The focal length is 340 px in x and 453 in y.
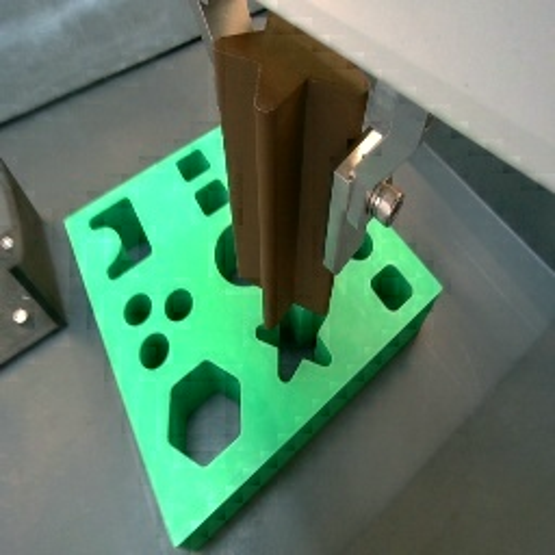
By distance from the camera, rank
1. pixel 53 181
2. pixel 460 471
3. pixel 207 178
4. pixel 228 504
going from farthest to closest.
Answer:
pixel 53 181 > pixel 207 178 > pixel 460 471 > pixel 228 504

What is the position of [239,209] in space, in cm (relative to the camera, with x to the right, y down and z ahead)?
(-1.4, -2.3, 15.2)

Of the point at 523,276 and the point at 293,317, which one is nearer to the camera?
the point at 293,317

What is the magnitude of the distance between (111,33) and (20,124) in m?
0.151

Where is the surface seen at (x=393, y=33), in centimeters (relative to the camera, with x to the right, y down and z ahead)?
(2.6, -3.8, 7.0)

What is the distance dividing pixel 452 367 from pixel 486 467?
0.232ft

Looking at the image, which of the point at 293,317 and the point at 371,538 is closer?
the point at 371,538

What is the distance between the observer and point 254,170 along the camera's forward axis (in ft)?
0.448

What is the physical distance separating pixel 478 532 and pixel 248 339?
0.168 m

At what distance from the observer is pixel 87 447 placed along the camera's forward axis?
0.264m

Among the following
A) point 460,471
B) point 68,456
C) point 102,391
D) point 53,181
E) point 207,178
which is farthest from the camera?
point 53,181

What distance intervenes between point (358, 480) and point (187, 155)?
26.5 cm

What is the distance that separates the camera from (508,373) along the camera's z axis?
281 mm

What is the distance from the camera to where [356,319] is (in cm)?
25.1

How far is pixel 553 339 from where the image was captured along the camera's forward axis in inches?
11.07

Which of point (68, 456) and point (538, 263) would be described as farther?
point (538, 263)

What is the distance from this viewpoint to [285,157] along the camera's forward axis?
0.391 ft

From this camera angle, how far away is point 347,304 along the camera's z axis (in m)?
0.257

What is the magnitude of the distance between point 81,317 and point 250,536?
211 millimetres

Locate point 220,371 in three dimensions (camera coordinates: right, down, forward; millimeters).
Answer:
(-37, 51, 244)

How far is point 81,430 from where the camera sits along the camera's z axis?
0.270 metres

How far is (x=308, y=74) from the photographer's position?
0.113 m

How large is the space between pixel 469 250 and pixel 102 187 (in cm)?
39.8
